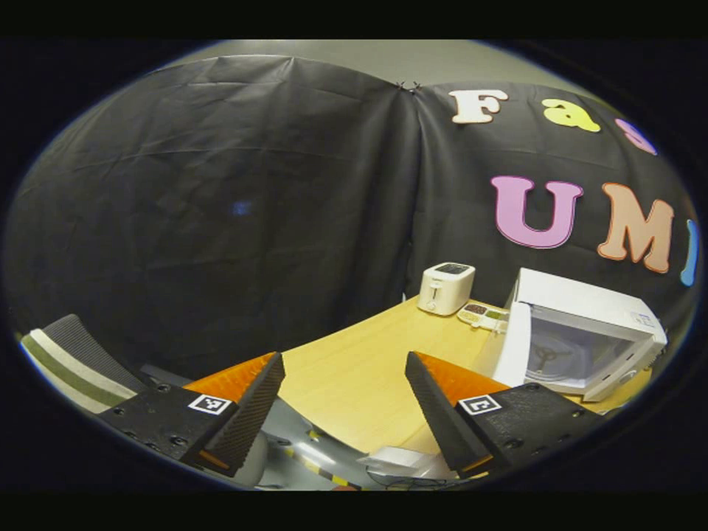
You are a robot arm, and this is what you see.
From where the camera is, is the spot at pixel column 361, row 129 the more distant one compared to the spot at pixel column 450, row 399?
A: Yes
B: No
A: Yes
Find out if the spot at pixel column 413, row 138 is farther than 0.3 metres from the camera
A: Yes
B: No
A: Yes
Looking at this photo, would you say the spot at pixel column 171, row 164 is nearer to the camera than the spot at pixel column 280, row 312?
A: No
B: Yes
B: Yes
The spot at pixel column 519, row 172 is how far from the camera?
A: 0.055 metres
B: 0.120 metres
C: 0.262 metres
D: 0.572 metres
D: 0.572 metres
Looking at this photo, what's the depth of the spot at pixel column 243, row 305?
A: 0.599 metres
B: 1.057 metres
A: 0.599 metres
Straight-line distance, the spot at pixel column 519, row 172 to the spot at pixel column 243, row 305?
A: 0.974 metres
B: 2.604 metres
C: 4.258 metres
D: 1.592 metres
A: 0.974 metres
